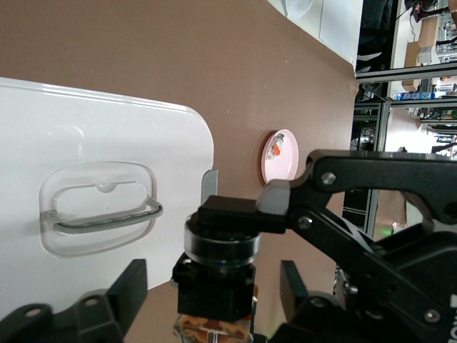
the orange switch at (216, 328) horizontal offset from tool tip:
2 millimetres to the right
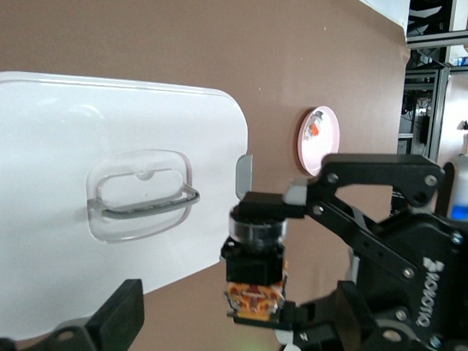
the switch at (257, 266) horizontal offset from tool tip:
8 millimetres to the right
